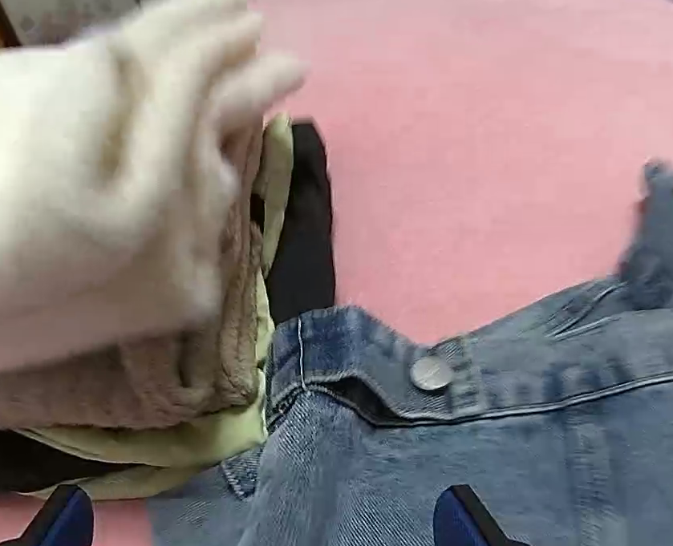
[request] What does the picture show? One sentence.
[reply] A blue denim garment with a metal button lies on a pink surface beside a stack of folded cream, brown, pale green and black fabrics, with two gripper tips at the bottom edge.
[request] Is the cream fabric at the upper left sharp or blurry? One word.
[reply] Blurry
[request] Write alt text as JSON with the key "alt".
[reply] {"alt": "Denim garment next to a pile of folded clothes or fabrics on a pink surface"}
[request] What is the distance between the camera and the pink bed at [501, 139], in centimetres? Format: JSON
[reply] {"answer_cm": 36.8}
